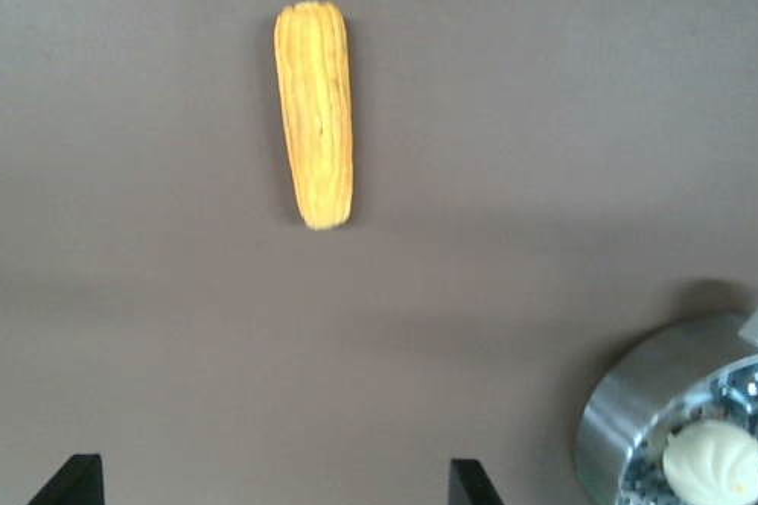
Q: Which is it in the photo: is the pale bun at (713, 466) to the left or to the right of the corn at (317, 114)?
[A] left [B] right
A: [B] right
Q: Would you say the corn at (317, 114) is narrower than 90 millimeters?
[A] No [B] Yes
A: [B] Yes
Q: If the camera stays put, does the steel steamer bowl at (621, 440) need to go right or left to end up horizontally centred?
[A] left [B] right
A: [A] left
